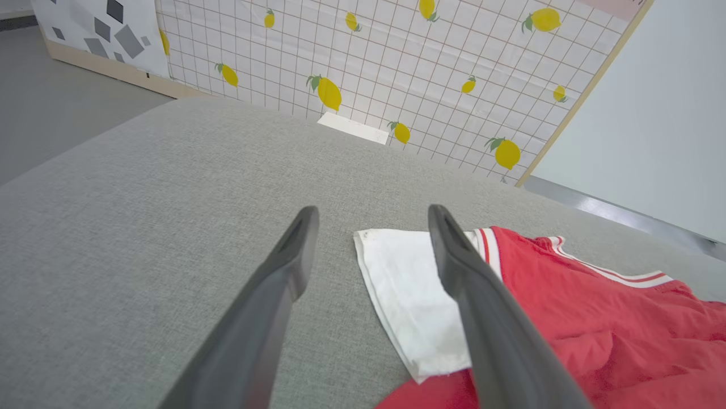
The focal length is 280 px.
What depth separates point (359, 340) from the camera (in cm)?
17.6

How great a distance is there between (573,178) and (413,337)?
1.173 meters

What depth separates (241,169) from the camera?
0.278m

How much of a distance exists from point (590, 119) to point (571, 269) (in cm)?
92.5

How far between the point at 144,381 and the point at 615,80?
4.020 ft

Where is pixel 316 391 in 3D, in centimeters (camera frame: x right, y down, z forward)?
(-2.5, 11.2, 15.2)

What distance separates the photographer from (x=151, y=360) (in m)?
0.145

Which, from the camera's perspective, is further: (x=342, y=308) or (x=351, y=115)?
(x=351, y=115)

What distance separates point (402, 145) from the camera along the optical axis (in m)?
0.908

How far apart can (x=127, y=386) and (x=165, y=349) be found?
0.023m

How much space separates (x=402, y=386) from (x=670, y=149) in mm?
1313

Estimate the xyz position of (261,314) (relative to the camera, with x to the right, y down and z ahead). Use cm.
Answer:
(-2.5, 3.0, 6.7)

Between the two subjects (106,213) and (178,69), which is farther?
(178,69)

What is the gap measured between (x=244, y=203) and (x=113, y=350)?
0.131 m

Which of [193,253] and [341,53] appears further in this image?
[341,53]

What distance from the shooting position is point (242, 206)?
0.787 ft

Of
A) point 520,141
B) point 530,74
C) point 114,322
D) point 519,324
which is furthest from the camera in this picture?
point 520,141

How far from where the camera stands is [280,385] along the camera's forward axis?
0.150 meters

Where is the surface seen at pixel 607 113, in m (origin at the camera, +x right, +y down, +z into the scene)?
(0.814, -0.262, 0.888)

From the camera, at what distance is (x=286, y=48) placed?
80.6cm

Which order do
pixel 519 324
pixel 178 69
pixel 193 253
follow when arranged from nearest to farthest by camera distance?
pixel 519 324, pixel 193 253, pixel 178 69

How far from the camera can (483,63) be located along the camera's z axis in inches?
28.52

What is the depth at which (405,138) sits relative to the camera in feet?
2.944
